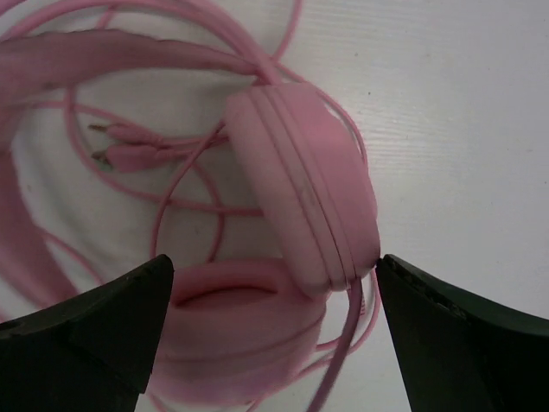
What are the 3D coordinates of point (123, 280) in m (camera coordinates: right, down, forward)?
(-0.049, 0.024, 0.109)

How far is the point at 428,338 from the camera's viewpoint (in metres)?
0.10

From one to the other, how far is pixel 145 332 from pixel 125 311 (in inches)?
0.75

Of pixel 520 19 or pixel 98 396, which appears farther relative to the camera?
pixel 520 19

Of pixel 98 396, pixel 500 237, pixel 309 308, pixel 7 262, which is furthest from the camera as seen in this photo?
pixel 500 237

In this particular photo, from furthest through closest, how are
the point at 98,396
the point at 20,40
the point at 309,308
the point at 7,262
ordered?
the point at 7,262, the point at 20,40, the point at 309,308, the point at 98,396

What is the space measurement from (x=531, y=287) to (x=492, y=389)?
9.26 inches

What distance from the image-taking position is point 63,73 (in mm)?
195

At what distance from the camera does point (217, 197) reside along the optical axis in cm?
22.0

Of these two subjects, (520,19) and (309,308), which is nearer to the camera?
(309,308)

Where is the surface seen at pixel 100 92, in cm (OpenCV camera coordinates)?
(-10.2, -6.7, 20.0)

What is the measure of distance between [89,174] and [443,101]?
0.23 metres

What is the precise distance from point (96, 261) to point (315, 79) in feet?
0.60

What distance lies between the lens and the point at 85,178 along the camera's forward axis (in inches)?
8.36

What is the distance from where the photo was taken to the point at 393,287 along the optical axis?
12.6 centimetres

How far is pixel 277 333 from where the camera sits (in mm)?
160

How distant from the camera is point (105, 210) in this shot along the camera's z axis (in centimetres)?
21.8

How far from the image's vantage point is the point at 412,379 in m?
0.11

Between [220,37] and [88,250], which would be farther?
[88,250]

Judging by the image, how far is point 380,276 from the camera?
0.14m

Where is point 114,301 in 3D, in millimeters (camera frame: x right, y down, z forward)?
(-45, 27, 95)

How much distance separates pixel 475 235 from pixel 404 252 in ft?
0.17

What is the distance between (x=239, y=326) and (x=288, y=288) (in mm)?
29
